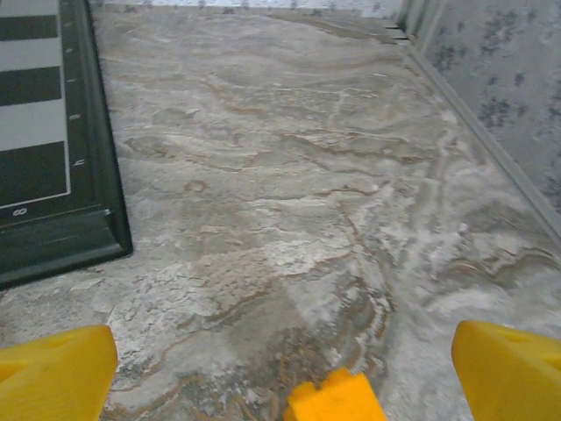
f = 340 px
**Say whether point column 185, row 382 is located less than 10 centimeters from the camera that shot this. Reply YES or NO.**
NO

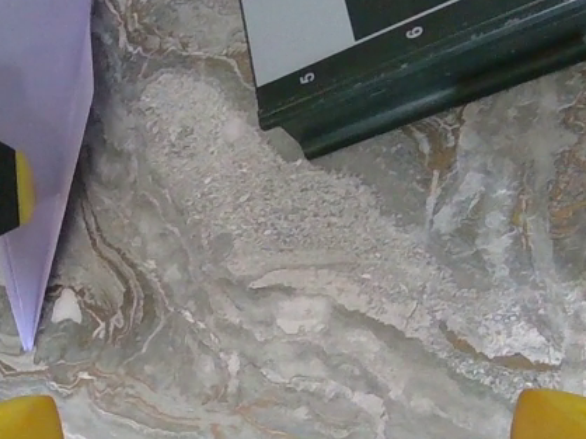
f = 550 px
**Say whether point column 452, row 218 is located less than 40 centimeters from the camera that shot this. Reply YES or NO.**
YES

